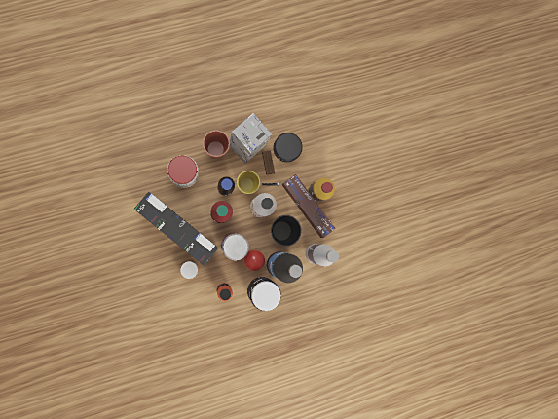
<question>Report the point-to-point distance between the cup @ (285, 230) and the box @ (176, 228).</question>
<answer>They're about 0.35 m apart.</answer>
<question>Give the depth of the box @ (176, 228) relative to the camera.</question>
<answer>That's 1.37 m.</answer>
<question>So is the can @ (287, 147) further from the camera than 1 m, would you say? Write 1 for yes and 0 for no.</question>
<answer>1</answer>
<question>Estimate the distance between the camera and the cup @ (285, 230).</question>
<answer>Roughly 1.57 m from the viewpoint.</answer>
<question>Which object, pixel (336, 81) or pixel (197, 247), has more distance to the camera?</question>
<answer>Farther: pixel (336, 81)</answer>
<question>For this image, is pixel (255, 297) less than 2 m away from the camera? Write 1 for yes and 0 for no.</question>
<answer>1</answer>
